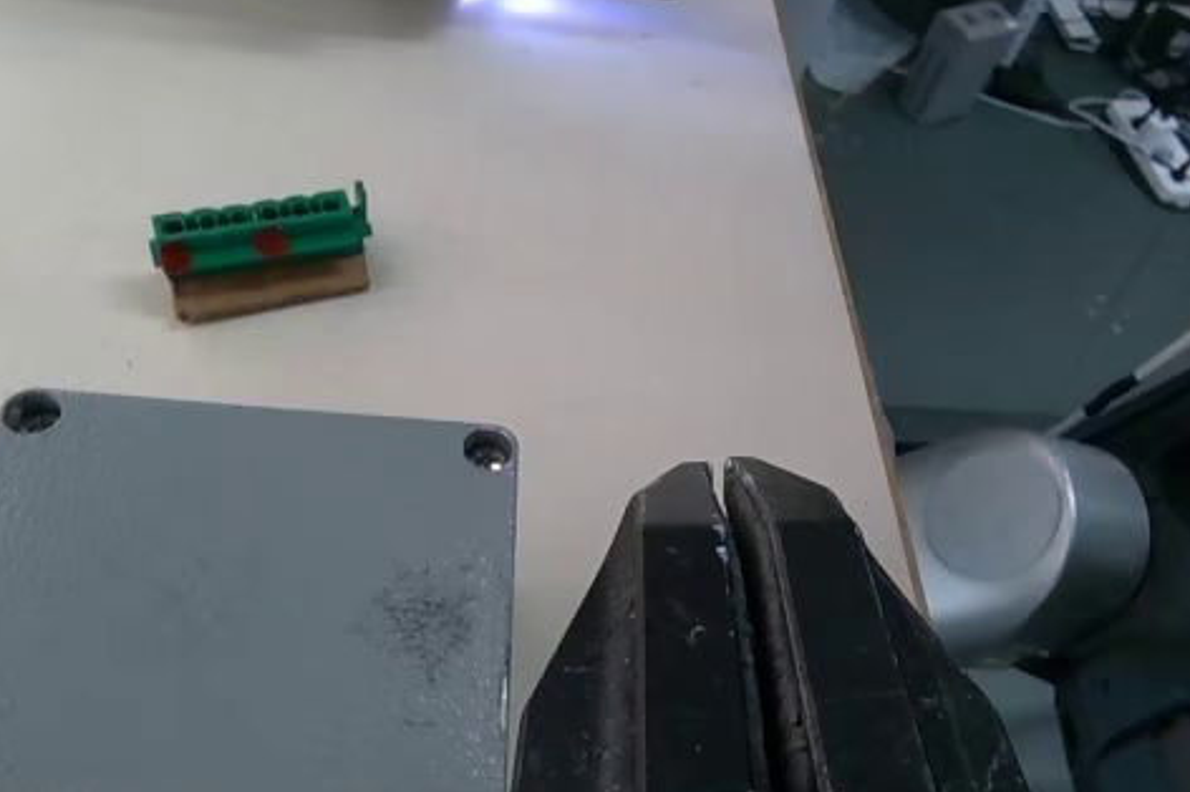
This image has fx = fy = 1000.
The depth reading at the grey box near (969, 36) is 1.3m.
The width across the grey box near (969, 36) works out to 0.1m.
